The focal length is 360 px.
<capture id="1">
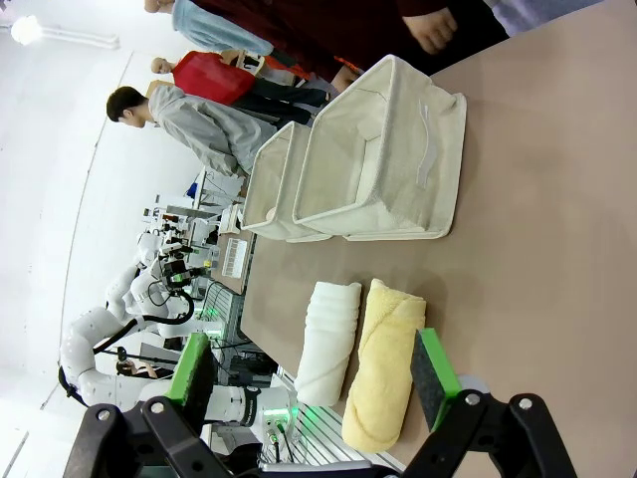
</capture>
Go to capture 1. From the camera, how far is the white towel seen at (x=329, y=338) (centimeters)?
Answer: 56.7 centimetres.
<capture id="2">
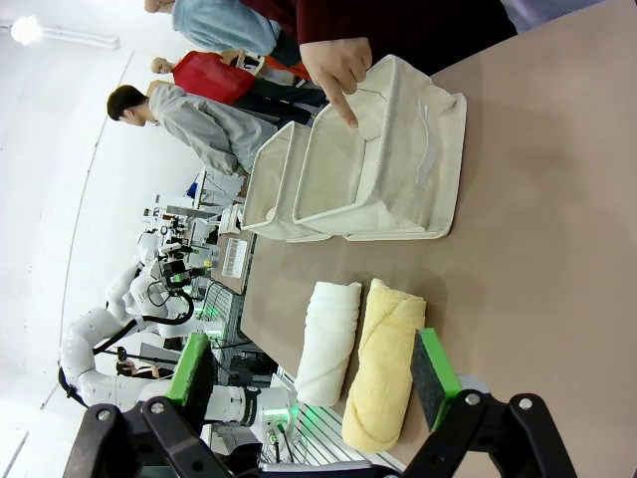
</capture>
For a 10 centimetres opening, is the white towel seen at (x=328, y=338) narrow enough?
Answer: Yes.
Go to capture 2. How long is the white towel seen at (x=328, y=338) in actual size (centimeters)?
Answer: 20.6 centimetres.
